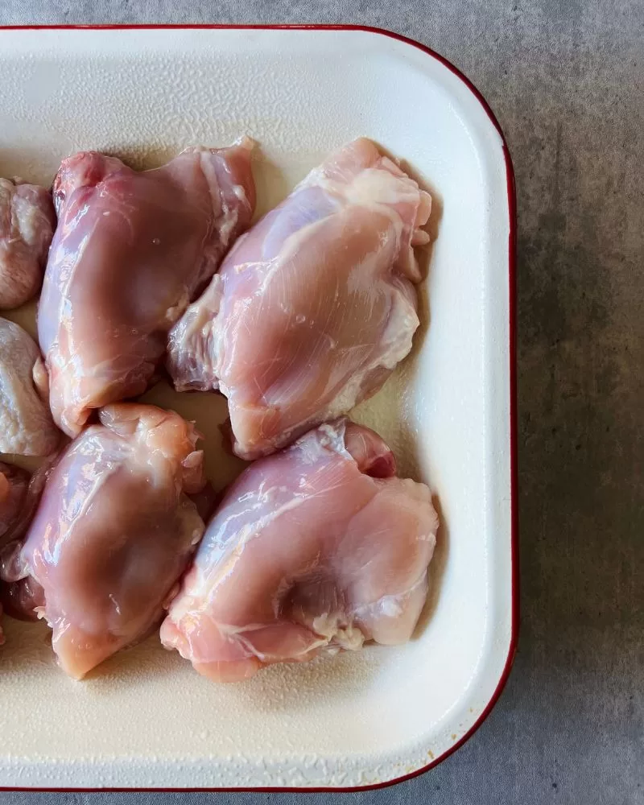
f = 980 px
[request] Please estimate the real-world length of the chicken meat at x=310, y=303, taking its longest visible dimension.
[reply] I'd put the chicken meat at x=310, y=303 at 12.0 cm.
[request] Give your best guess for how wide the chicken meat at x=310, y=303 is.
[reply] Close to 7.3 cm.
